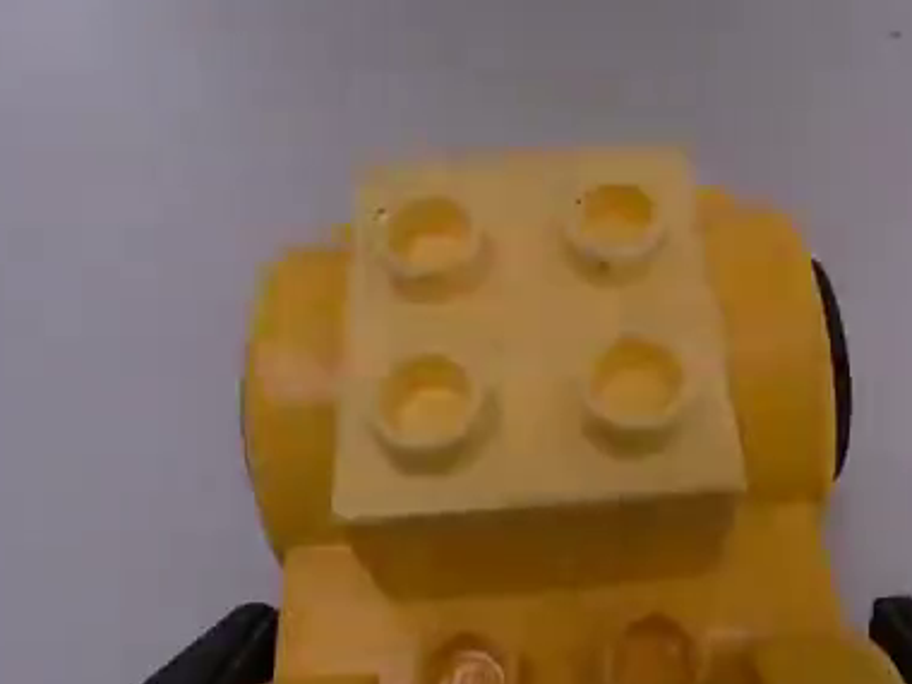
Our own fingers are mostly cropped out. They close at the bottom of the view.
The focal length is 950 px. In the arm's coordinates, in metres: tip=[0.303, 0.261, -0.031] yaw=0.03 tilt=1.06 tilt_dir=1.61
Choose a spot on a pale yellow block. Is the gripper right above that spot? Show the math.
Pale yellow block: pixel (531, 423)
Where the gripper would land: (590, 656)
Error right in the picture ≈ -0.005 m
Error up in the picture ≈ 0.009 m
Picture right, in the arm's axes = (cos(yaw), sin(yaw)) = (cos(0.03), sin(0.03)) = (1.000, 0.030)
Picture up, in the arm's axes = (-sin(yaw), cos(yaw)) = (-0.030, 1.000)
Move = error right · picture right + error up · picture up = -0.005 · (1.000, 0.030) + 0.009 · (-0.030, 1.000) = (-0.005, 0.009) m
New position = tip + move = (0.303, 0.261) + (-0.005, 0.009) = (0.298, 0.270) m
Length of the move = √((-0.005)² + 0.009²) = 0.010 m
Lined up (within 0.02 m)? 0.010 < 0.02, so yes
